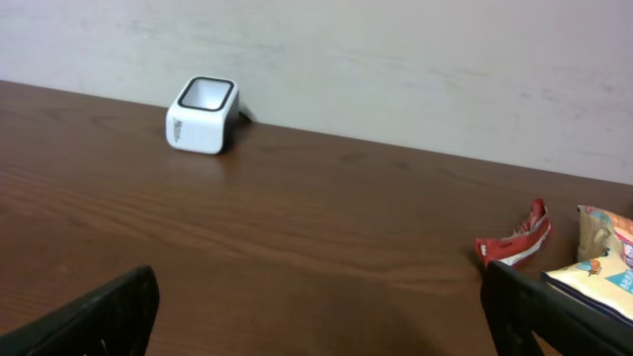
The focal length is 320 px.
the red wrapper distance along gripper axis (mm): 216
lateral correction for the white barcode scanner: left
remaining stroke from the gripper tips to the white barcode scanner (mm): 387
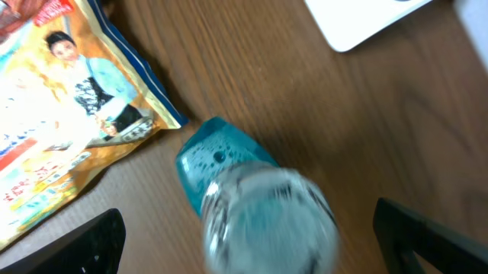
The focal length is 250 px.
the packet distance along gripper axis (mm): 95
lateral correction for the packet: left
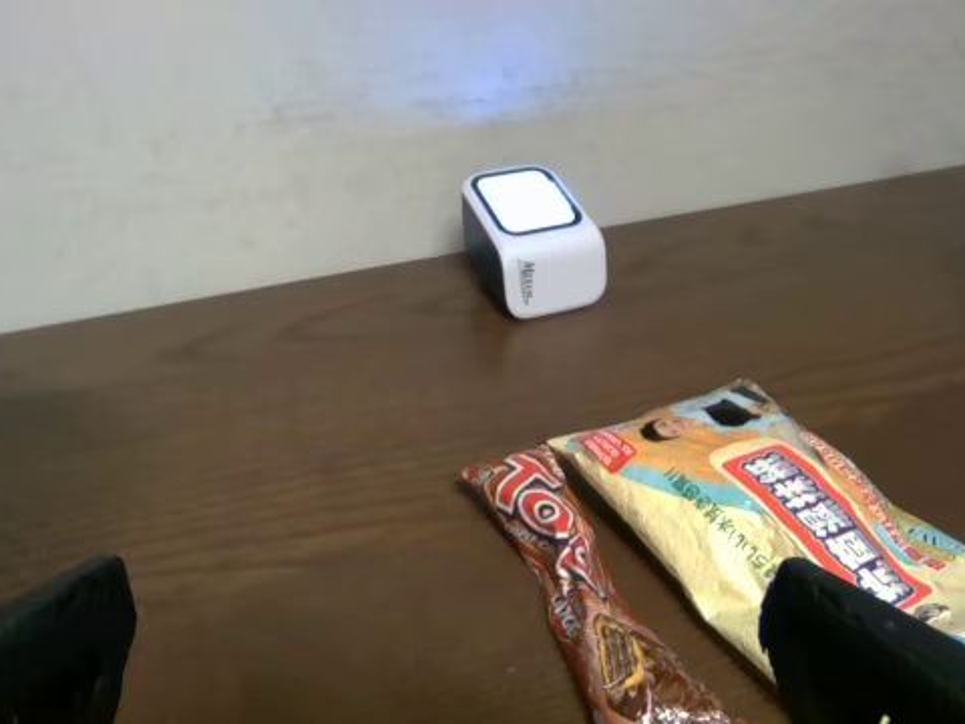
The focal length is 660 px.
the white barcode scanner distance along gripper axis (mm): 415
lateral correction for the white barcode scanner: right
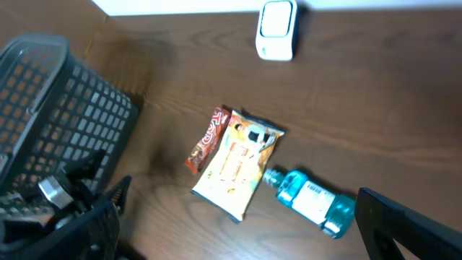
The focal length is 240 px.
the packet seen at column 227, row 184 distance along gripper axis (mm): 346
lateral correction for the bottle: right
